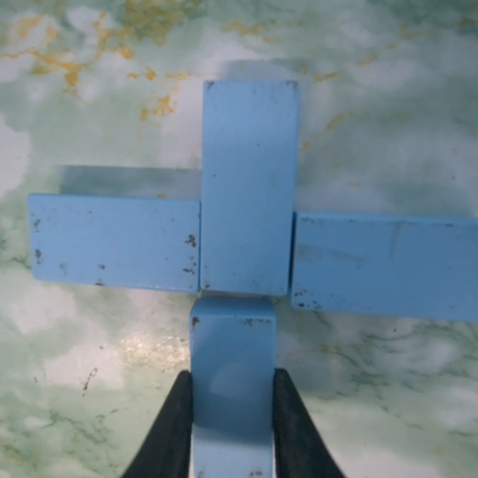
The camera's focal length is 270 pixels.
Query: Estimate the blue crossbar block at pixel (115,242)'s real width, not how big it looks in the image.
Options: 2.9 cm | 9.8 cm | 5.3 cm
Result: 2.9 cm
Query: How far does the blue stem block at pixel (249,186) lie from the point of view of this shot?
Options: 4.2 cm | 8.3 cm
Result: 8.3 cm
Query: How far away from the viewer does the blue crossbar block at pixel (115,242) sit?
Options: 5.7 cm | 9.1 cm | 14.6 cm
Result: 9.1 cm
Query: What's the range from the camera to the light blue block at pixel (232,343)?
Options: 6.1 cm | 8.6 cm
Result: 8.6 cm
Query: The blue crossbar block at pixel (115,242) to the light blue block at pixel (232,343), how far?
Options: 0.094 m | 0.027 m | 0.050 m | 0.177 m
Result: 0.050 m
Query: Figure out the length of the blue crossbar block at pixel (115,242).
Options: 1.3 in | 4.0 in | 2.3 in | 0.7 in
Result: 2.3 in
